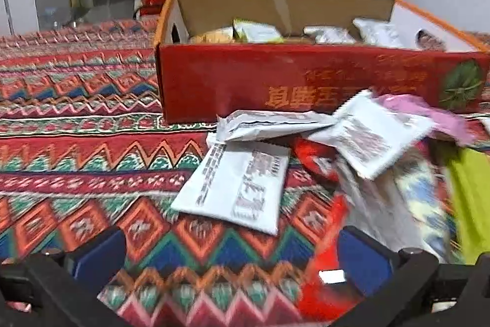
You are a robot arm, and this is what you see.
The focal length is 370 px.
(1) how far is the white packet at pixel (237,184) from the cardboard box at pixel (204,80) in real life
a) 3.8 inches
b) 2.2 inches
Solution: a) 3.8 inches
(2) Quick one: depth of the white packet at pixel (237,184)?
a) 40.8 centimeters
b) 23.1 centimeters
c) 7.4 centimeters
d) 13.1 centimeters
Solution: b) 23.1 centimeters
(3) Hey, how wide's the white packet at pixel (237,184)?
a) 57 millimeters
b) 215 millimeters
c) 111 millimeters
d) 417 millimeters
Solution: a) 57 millimeters
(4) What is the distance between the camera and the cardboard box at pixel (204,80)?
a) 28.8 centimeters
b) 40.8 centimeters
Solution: a) 28.8 centimeters
